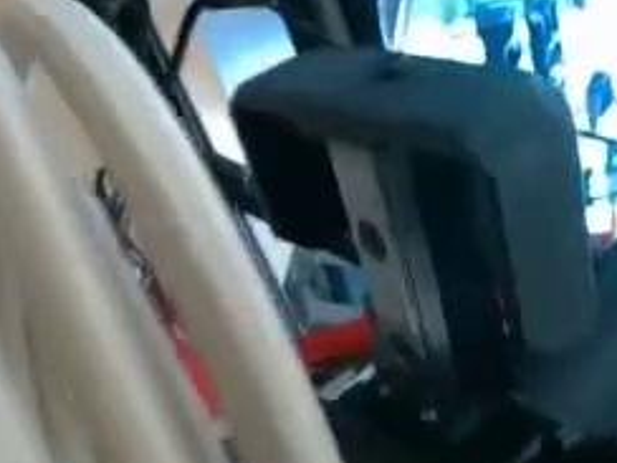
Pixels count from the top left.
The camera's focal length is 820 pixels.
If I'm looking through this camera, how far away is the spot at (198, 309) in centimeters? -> 6.8 centimeters
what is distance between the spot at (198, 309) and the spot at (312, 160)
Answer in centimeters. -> 7.3 centimeters
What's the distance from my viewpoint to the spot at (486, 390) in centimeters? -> 13.4 centimeters
